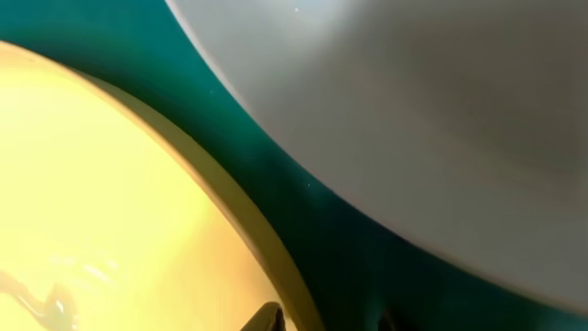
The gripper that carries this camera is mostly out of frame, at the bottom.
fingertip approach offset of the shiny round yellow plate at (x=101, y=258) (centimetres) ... 2.2
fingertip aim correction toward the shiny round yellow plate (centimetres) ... left by 6.2 / up by 0.2
